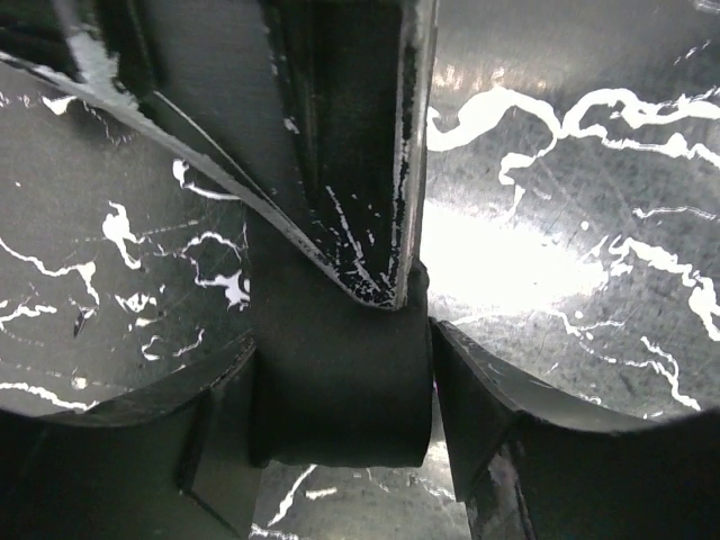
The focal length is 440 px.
distance from camera to point [227, 465]? Answer: Approximately 9.5 centimeters
From this vantage point, how far off is point [331, 149]? Answer: Approximately 8.9 centimeters
Check: point [171, 358] nearer than 11 centimeters to camera? Answer: No
Judge whether point [257, 138] lies more than 4 centimeters away from the camera. Answer: Yes
Point [145, 398] is how far from the camera? Answer: Approximately 7.8 centimeters
Answer this for the image: point [542, 153] closer to the camera than point [326, 141]? Answer: No
